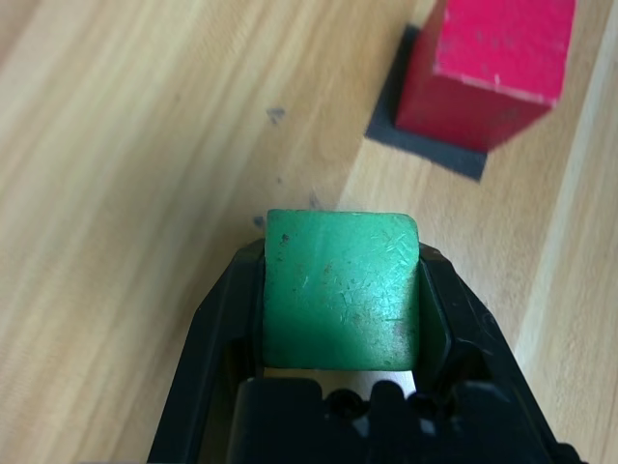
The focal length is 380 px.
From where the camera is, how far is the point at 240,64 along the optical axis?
151mm

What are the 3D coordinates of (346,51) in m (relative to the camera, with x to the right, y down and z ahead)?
(0.015, -0.075, 0.154)

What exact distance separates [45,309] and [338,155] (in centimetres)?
11.8

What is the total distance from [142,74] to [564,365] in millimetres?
192

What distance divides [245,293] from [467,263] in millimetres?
91

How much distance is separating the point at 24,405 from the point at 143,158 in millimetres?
92

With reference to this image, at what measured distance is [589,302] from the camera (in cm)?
14.1

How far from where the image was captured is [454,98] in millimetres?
121

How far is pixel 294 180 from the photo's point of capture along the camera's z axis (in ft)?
0.471

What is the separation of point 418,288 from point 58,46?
0.529 feet

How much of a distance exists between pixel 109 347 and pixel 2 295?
0.136 feet

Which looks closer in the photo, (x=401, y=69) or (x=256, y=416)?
(x=256, y=416)

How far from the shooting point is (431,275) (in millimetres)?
94

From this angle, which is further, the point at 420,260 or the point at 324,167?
the point at 324,167

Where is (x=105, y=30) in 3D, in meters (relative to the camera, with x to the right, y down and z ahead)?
(-0.081, -0.081, 0.150)

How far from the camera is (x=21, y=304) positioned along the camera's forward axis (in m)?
0.130

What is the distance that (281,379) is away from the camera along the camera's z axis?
6.3cm

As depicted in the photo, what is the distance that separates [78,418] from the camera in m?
0.124

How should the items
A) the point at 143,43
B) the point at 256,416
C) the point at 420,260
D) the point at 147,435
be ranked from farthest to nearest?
the point at 143,43 → the point at 147,435 → the point at 420,260 → the point at 256,416

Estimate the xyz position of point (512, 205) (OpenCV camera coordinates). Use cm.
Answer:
(7.9, -1.1, 14.6)

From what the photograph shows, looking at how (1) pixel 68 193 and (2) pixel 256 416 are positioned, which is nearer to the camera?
(2) pixel 256 416

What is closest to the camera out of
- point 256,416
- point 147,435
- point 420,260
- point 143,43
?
point 256,416

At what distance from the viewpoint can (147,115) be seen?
0.145m
